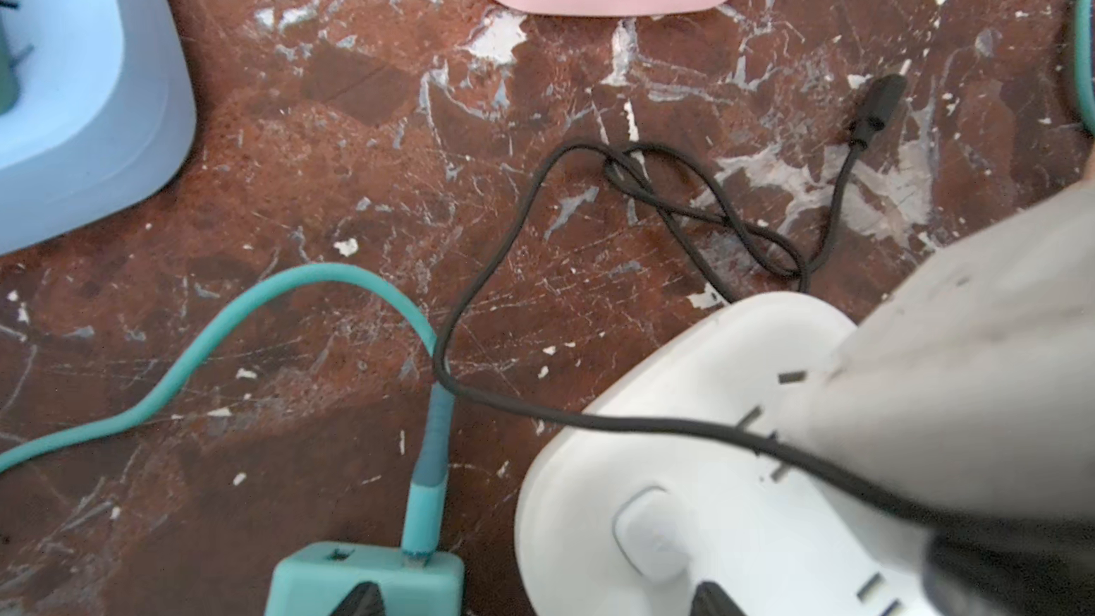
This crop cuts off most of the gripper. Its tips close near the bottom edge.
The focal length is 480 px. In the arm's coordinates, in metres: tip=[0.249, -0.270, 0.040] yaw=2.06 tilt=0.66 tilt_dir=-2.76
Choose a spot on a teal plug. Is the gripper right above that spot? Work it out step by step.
Teal plug: at (415, 574)
Spot straight below the gripper: (531, 607)
Error right in the image ~ -0.024 m
Error up in the image ~ 0.005 m
Image right, in the arm's axes = (cos(yaw), sin(yaw)) = (cos(2.06), sin(2.06)) = (-0.470, 0.883)
Image up, in the arm's axes = (-sin(yaw), cos(yaw)) = (-0.883, -0.470)
Move = error right * image right + error up * image up = -0.024 * (-0.470, 0.883) + 0.005 * (-0.883, -0.470) = (0.007, -0.024) m
Goal = tip + move = (0.249, -0.270) + (0.007, -0.024) = (0.256, -0.294) m
Length of the move = sqrt(0.007**2 + (-0.024)**2) = 0.025 m
Lined up (within 0.02 m)? 0.025 >= 0.02, so no
